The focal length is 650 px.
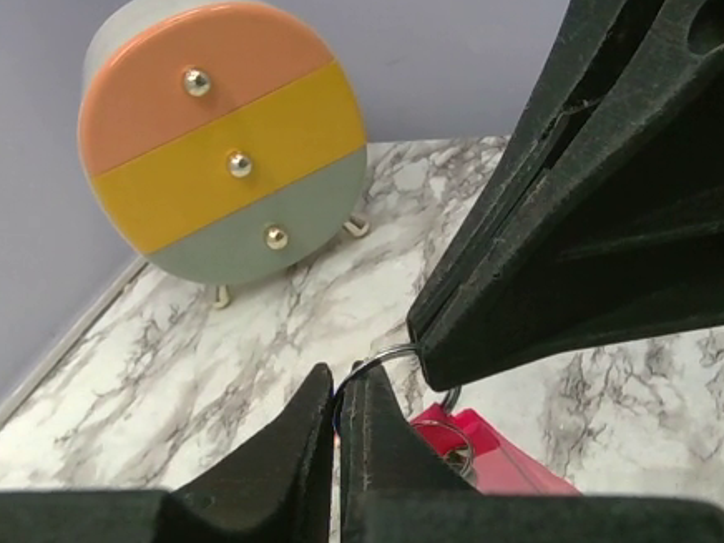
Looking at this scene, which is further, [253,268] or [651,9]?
[253,268]

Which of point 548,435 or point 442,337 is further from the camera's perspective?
point 548,435

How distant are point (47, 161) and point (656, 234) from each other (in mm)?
690

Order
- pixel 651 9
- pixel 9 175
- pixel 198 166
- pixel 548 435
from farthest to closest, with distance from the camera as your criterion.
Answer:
pixel 9 175 > pixel 198 166 > pixel 548 435 > pixel 651 9

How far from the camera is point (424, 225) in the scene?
63.3 cm

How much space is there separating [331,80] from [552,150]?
17.74 inches

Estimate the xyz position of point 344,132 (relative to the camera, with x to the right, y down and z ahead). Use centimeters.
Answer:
(-1.5, -12.1, 57.3)

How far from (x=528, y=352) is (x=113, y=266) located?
704 mm

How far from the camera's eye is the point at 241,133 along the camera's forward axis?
539mm

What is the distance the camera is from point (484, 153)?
69.6 cm

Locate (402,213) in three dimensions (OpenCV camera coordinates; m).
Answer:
(0.041, -0.058, 0.660)

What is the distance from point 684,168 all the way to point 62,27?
2.367 feet

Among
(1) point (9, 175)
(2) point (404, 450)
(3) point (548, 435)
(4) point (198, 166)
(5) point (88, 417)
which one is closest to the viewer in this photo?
(2) point (404, 450)

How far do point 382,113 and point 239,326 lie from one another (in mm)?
350

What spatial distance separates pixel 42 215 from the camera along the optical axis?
68.3cm

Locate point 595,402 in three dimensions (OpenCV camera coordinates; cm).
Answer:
(15.3, 8.6, 42.0)

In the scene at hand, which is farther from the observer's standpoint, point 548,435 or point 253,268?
point 253,268

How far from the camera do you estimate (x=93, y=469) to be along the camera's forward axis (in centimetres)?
52.6

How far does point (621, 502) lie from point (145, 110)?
52.5cm

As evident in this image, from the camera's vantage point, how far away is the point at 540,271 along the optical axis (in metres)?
0.12

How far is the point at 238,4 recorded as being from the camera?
1.641 ft

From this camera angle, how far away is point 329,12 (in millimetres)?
749

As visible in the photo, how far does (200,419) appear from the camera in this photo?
53.0 cm
